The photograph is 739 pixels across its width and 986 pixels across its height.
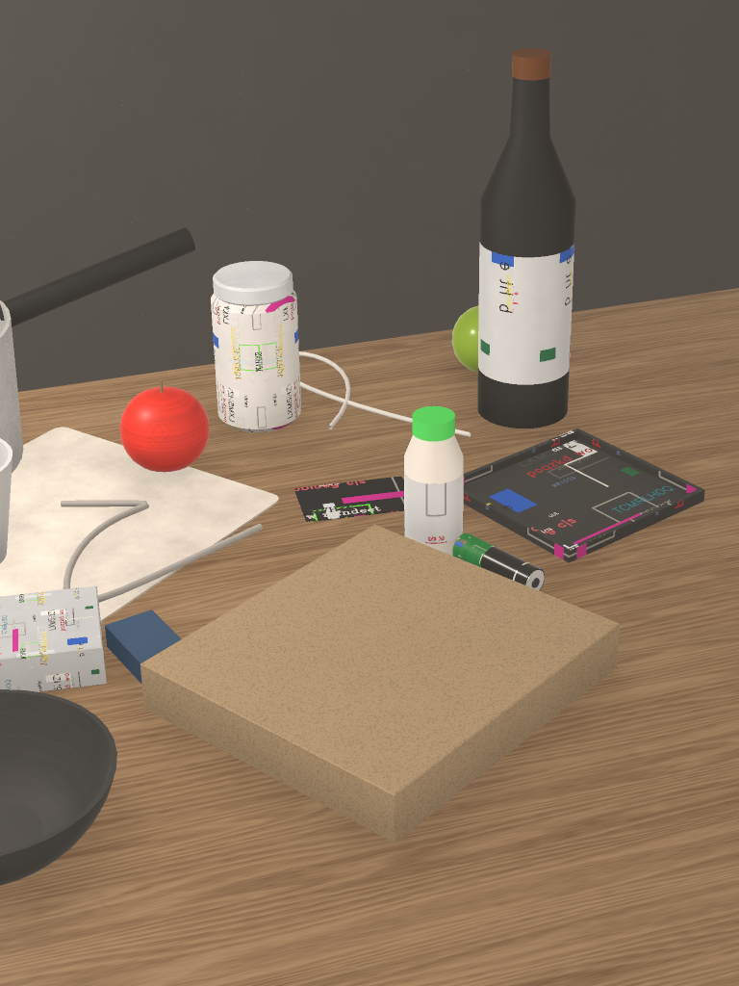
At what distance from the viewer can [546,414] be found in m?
1.440

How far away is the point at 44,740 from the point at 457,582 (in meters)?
0.297

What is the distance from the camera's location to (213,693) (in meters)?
1.056

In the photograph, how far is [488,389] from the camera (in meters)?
1.442

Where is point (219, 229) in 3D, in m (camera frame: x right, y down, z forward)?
(-0.157, -0.276, 1.829)

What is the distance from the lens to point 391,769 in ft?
3.239

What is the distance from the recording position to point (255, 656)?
1091 mm

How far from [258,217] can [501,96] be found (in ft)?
0.953

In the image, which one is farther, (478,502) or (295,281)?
(295,281)

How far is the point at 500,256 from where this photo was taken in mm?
1378

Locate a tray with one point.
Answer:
(576, 494)

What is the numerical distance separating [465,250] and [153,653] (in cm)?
91.8

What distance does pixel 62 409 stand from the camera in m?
1.490

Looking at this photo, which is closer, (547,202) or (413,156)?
(547,202)

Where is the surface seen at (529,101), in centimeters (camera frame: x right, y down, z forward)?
(12.3, -29.9, 133.5)

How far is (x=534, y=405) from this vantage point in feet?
4.700

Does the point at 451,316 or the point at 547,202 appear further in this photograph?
the point at 451,316

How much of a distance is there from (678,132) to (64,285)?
829 mm
